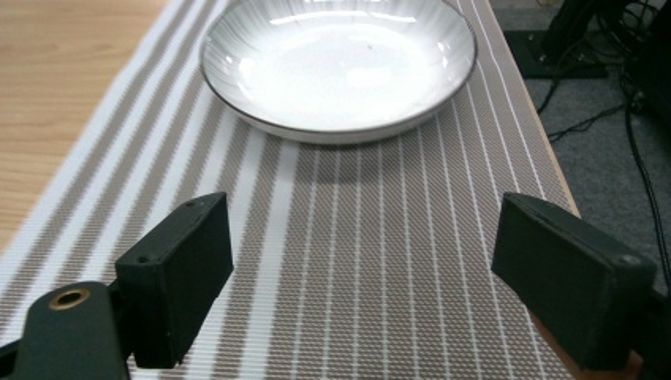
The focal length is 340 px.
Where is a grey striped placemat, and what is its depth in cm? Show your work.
Position in the image: (356, 230)
Edge pixels: (48, 189), (567, 189)
Apparent size = 567 − 48 = 519 px
Physical size ≈ 30.4 cm
Distance = focal length × physical size ÷ apparent size = 340 × 30.4 ÷ 519 = 19.9 cm
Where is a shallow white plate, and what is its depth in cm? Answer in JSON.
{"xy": [339, 60], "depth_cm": 25.9}
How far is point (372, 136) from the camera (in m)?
0.19
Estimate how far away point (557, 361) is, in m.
0.14
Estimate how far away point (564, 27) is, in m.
1.21
